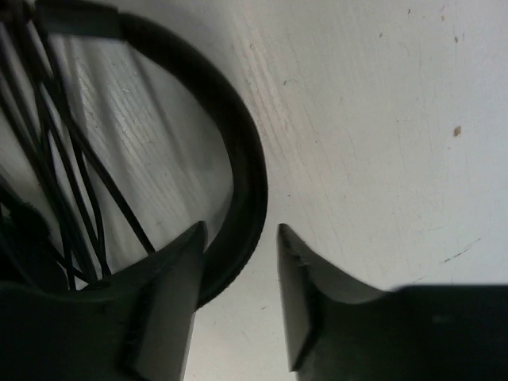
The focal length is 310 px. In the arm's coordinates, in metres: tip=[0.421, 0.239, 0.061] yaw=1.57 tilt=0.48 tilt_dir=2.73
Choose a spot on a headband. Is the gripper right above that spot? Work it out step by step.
Headband: pixel (247, 163)
Spot straight below the gripper: (229, 193)
Error right in the image ≈ 0.009 m
Error up in the image ≈ 0.021 m
Image right, in the arm's axes = (cos(yaw), sin(yaw)) = (cos(1.57), sin(1.57)) = (0.001, 1.000)
Image up, in the arm's axes = (-sin(yaw), cos(yaw)) = (-1.000, 0.001)
Move = error right × image right + error up × image up = 0.009 × (0.001, 1.000) + 0.021 × (-1.000, 0.001) = (-0.021, 0.009) m
New position = tip + move = (0.421, 0.239) + (-0.021, 0.009) = (0.400, 0.248) m
Distance to move = √((-0.021)² + 0.009²) = 0.023 m
Lined up (within 0.02 m)? 0.023 ≥ 0.02, so no
